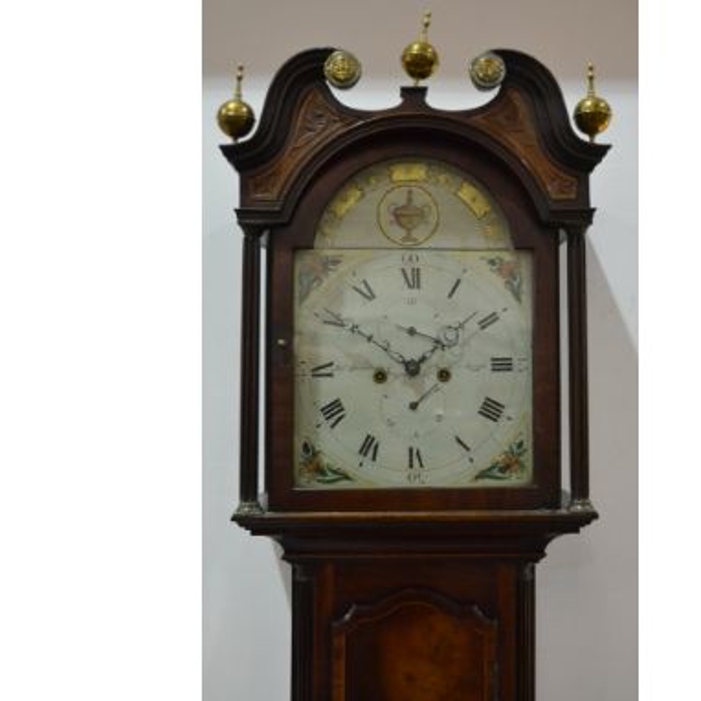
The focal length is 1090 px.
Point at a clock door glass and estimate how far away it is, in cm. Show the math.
Location: (411, 336)
Endpoints: (411, 160), (411, 487)
Apparent size = 487 − 160 = 327 px
Actual size ≈ 46.8 cm
Distance from the camera = focal length × actual size / apparent size = 1090 × 46.8 / 327 = 156.0 cm
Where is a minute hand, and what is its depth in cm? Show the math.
Location: (366, 336)
Endpoints: (325, 311), (406, 360)
Apparent size = √((406 − 325)² + (360 − 311)²) = 95 px
Actual size ≈ 13.5 cm
Distance from the camera = focal length × actual size / apparent size = 1090 × 13.5 / 95 = 154.9 cm
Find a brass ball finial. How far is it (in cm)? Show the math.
Location: (591, 111)
Endpoints: (589, 65), (591, 142)
Apparent size = √((591 − 589)² + (142 − 65)²) = 77 px
Actual size ≈ 11.0 cm
Distance from the camera = focal length × actual size / apparent size = 1090 × 11.0 / 77 = 155.7 cm
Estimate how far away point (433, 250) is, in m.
1.578
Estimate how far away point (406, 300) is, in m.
1.573
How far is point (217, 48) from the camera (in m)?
1.808
